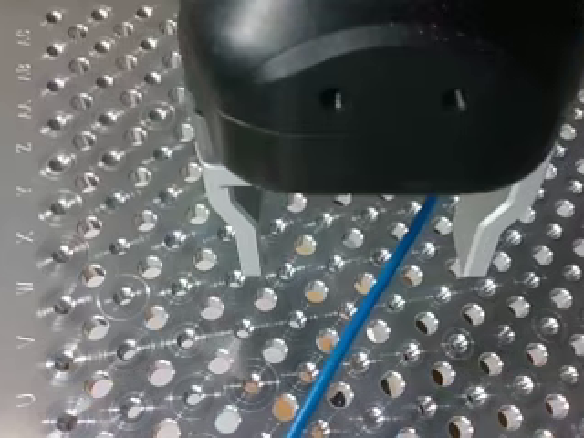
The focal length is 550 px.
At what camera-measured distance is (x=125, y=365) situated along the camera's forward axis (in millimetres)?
194

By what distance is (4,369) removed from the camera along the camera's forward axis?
19.0 centimetres

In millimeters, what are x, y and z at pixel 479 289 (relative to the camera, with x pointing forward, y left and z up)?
(223, -77, -29)

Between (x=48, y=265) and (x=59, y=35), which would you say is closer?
(x=48, y=265)

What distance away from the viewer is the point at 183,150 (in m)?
0.238

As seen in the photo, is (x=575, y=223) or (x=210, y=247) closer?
(x=210, y=247)

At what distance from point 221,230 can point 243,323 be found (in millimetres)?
40

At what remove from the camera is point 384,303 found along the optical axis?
21.5 cm

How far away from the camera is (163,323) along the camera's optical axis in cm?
20.2

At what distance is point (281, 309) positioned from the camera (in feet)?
0.687

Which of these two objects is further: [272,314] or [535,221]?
[535,221]

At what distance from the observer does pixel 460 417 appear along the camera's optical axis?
0.197 meters

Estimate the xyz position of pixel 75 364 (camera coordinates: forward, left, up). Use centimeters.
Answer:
(19.3, 7.4, -5.0)

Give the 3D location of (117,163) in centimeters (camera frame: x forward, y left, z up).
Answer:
(23.1, 7.1, 2.3)

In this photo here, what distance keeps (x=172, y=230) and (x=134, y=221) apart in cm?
1.5

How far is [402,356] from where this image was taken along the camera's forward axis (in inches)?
8.09

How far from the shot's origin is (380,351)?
206 millimetres

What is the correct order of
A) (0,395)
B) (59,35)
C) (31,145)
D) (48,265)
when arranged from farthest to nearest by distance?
(59,35) → (31,145) → (48,265) → (0,395)

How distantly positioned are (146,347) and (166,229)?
0.155ft

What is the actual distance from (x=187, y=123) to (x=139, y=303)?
0.272ft

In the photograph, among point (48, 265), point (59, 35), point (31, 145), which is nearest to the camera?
point (48, 265)

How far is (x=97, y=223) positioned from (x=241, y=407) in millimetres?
90

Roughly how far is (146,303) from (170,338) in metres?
0.016
